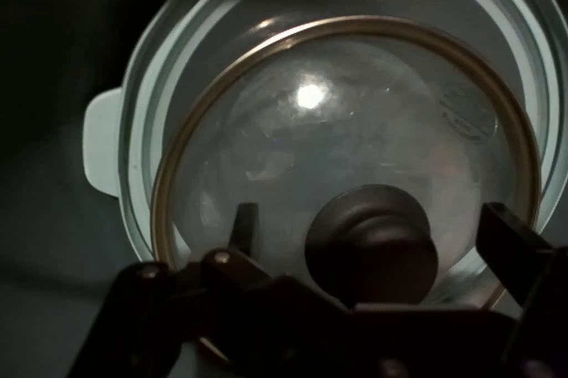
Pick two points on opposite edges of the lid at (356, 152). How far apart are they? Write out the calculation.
Real size ≈ 17.1 cm
Endpoints: (177, 130), (539, 175)
Size in pixels = √((539 - 177)² + (175 - 130)²) = 365 px
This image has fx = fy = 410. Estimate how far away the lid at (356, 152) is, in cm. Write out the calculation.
Distance from the camera = focal length × real size / size in pixels = 410 × 17.1 / 365 = 19.2 cm
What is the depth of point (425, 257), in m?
0.166
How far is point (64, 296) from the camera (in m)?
0.194
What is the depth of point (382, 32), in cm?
17.4
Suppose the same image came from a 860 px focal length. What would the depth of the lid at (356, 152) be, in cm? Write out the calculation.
Distance from the camera = focal length × real size / size in pixels = 860 × 17.1 / 365 = 40.3 cm
